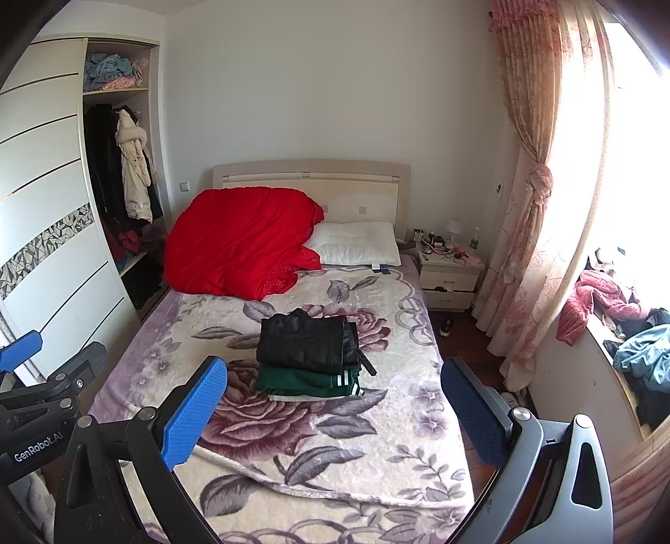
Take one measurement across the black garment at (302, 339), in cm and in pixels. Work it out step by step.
Actual size ≈ 37.0 cm
Edges: (260, 333), (359, 348)
Size in pixels = sqrt((359 - 260)^2 + (348 - 333)^2) = 100 px
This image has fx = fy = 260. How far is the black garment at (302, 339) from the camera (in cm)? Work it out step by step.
Distance from the camera = focal length * actual size / size in pixels = 260 * 37.0 / 100 = 96.2 cm
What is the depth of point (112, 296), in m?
1.496
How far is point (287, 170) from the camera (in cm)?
188.5
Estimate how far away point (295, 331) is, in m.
0.954
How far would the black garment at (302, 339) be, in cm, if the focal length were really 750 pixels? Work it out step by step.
Distance from the camera = focal length * actual size / size in pixels = 750 * 37.0 / 100 = 277.5 cm
